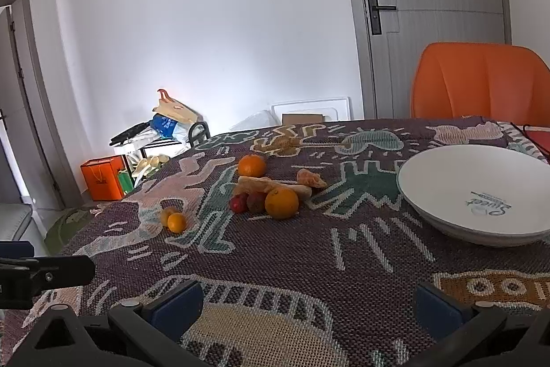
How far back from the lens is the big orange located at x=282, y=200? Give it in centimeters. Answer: 37 cm
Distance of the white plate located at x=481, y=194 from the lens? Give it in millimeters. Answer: 353 mm
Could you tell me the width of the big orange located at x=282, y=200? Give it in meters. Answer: 0.04 m
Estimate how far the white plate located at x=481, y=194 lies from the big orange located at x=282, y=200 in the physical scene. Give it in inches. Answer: 9 in
